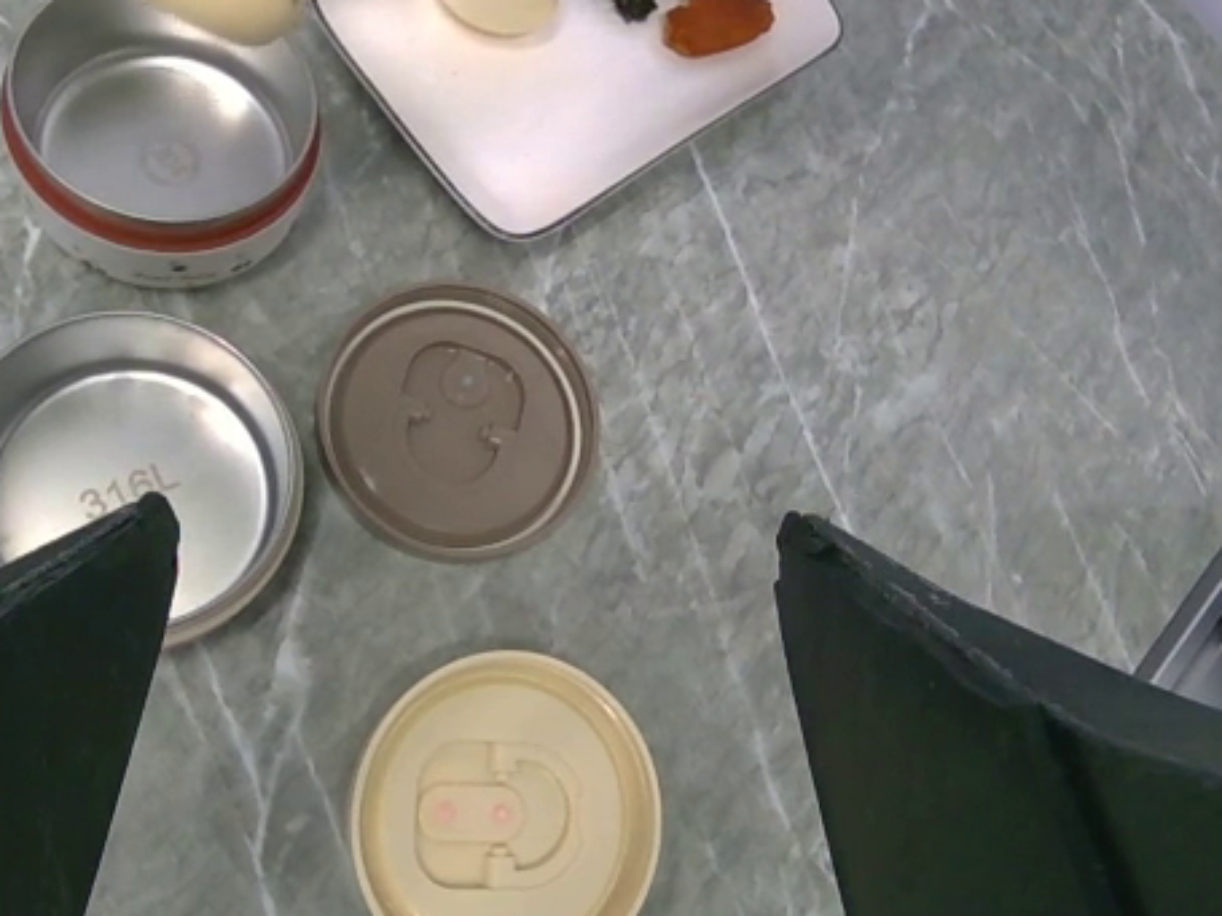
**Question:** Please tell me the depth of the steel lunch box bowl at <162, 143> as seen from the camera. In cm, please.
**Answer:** About 43.0cm.

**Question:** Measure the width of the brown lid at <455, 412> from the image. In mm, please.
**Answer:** About 115mm, judging by the image.

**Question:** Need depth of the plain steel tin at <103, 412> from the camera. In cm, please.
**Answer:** Roughly 38.8cm from the viewpoint.

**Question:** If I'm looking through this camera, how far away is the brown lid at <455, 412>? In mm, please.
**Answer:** That's 436mm.

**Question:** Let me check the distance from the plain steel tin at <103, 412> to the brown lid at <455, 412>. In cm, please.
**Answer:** Estimated: 13.6cm.

